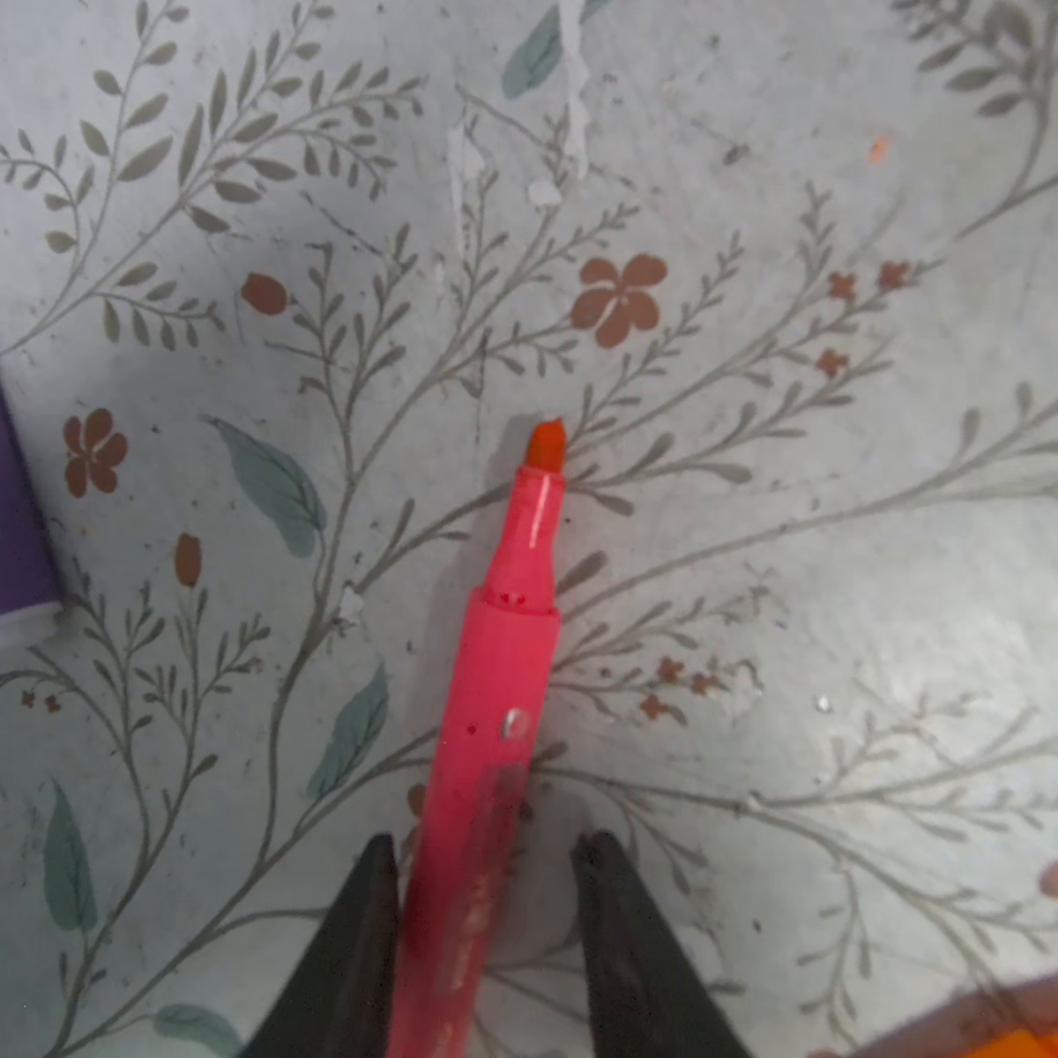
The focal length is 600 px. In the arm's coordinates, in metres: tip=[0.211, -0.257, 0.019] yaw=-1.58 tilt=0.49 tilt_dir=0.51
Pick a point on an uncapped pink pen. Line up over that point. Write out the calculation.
Uncapped pink pen: pixel (496, 697)
Where the gripper would land: (483, 872)
Error right in the picture ≈ 0.003 m
Error up in the picture ≈ 0.029 m
Picture right, in the arm's axes = (cos(yaw), sin(yaw)) = (cos(-1.58), sin(-1.58)) = (-0.009, -1.000)
Picture up, in the arm's axes = (-sin(yaw), cos(yaw)) = (1.000, -0.009)
Move = error right · picture right + error up · picture up = 0.003 · (-0.009, -1.000) + 0.029 · (1.000, -0.009) = (0.029, -0.003) m
New position = tip + move = (0.211, -0.257) + (0.029, -0.003) = (0.240, -0.260) m
Distance to move = √(0.029² + (-0.003)²) = 0.029 m
Lined up already (within 0.02 m)? 0.029 ≥ 0.02, so no
